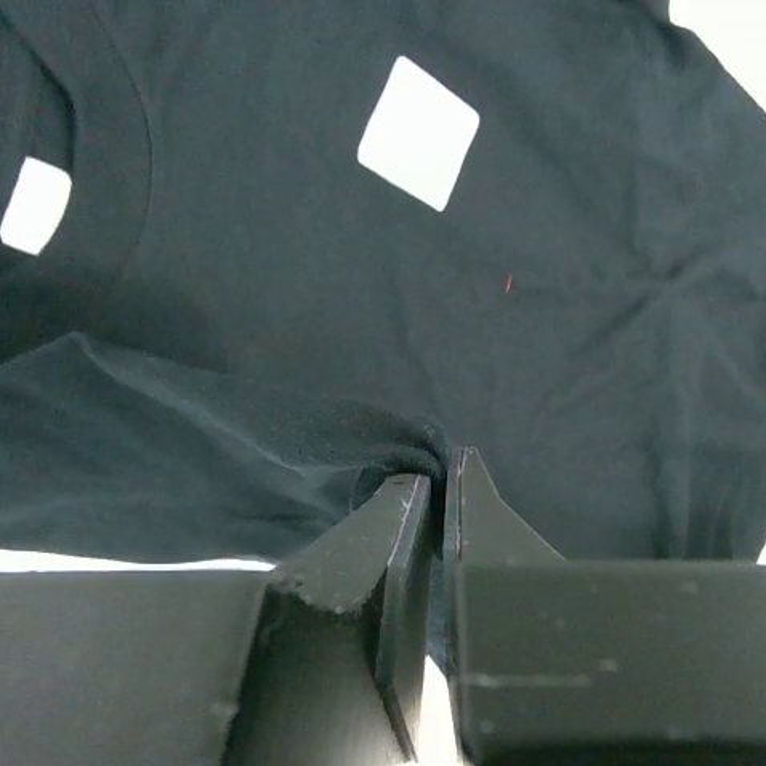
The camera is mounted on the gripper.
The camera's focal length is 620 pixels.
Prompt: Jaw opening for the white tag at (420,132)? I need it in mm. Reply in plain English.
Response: The white tag at (420,132) is approximately 48 mm in width.

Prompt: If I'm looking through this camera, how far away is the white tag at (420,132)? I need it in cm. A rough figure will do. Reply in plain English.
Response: Measured from the camera, the white tag at (420,132) is 29 cm away.

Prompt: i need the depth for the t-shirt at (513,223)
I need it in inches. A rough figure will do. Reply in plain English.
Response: From where the picture was taken, the t-shirt at (513,223) is about 13 in away.

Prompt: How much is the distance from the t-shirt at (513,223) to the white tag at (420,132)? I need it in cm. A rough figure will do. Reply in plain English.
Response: Taking depth into account, the t-shirt at (513,223) and the white tag at (420,132) are 7 cm apart.

